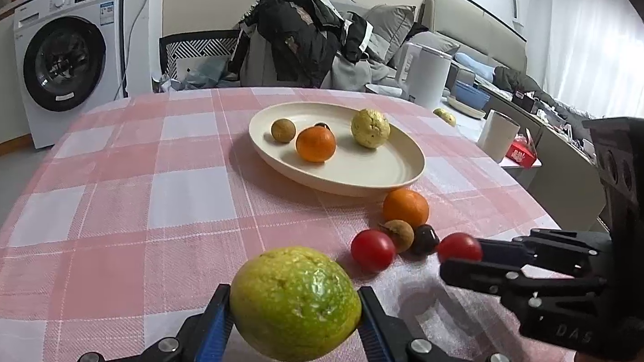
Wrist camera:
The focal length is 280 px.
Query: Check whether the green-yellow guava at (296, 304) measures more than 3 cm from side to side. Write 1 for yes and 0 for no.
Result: 1
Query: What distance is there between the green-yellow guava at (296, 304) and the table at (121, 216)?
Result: 23.0 cm.
